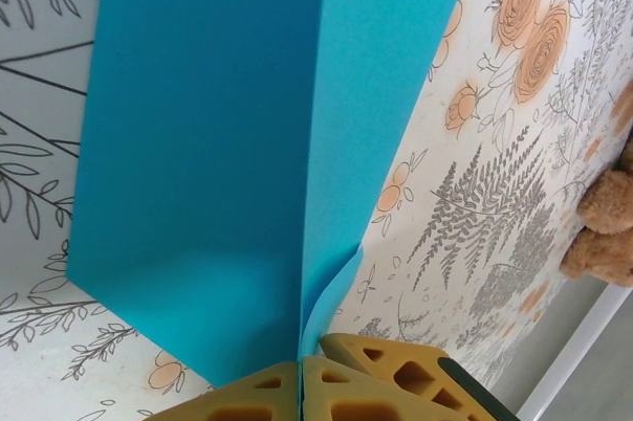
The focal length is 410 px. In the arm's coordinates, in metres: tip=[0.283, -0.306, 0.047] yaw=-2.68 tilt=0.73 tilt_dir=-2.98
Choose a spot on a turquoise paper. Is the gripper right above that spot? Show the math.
Turquoise paper: pixel (252, 96)
Going straight down, the gripper lands at: (246, 322)
Gap right in the picture ~ 0.011 m
Gap up in the picture ~ 0.056 m
Picture right, in the arm's axes = (cos(yaw), sin(yaw)) = (cos(-2.68), sin(-2.68)) = (-0.895, -0.445)
Picture up, in the arm's axes = (-sin(yaw), cos(yaw)) = (0.445, -0.895)
Move = gap right * picture right + gap up * picture up = 0.011 * (-0.895, -0.445) + 0.056 * (0.445, -0.895) = (0.015, -0.055) m
Goal = tip + move = (0.283, -0.306) + (0.015, -0.055) = (0.298, -0.361) m
Length of the move = sqrt(0.015**2 + (-0.055)**2) = 0.057 m
Lined up (within 0.02 m)? 0.057 >= 0.02, so no
